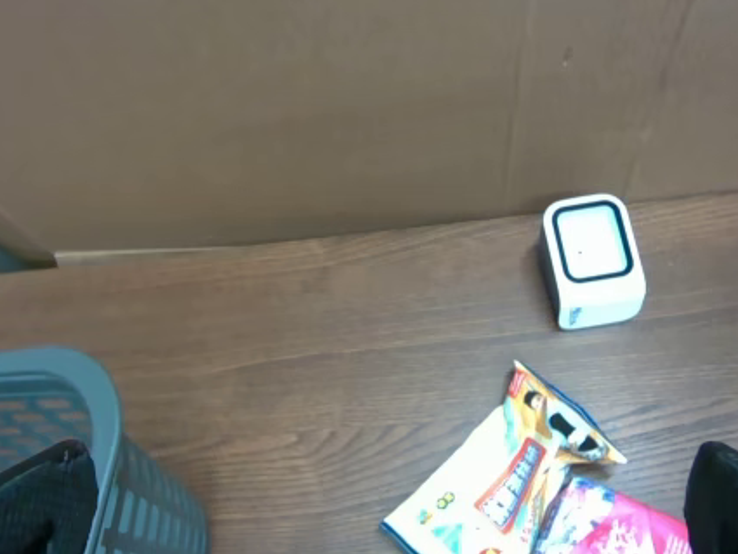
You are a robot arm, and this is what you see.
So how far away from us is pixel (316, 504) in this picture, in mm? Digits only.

570

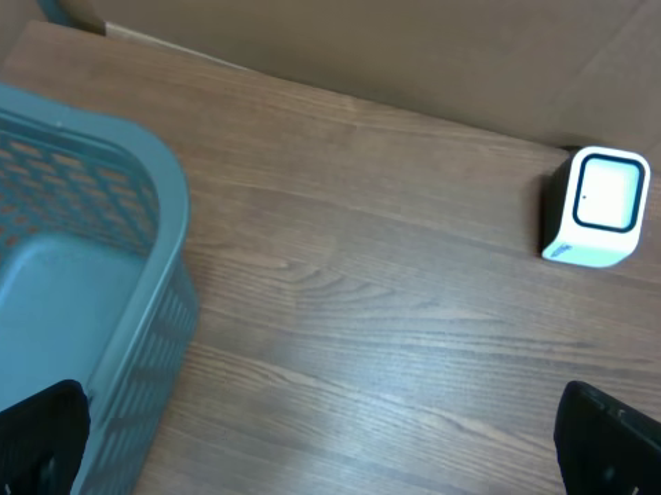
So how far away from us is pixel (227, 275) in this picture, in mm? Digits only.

539

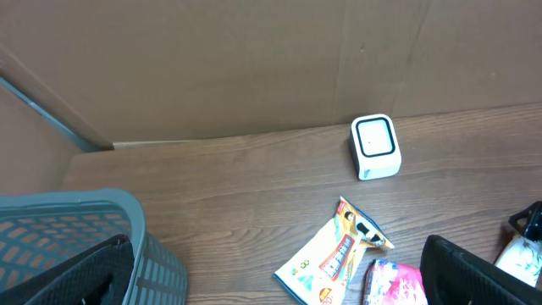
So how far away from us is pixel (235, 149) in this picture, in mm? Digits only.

723

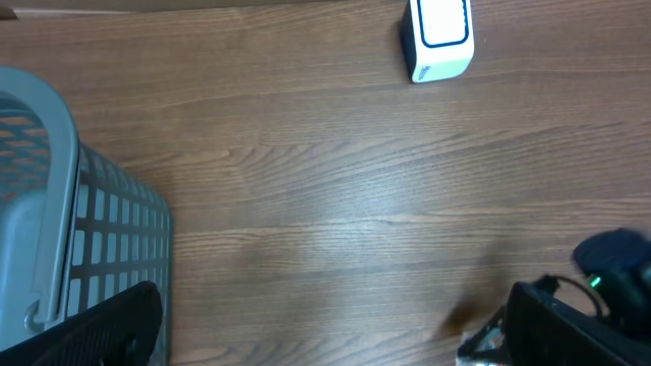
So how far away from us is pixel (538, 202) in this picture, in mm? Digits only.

507

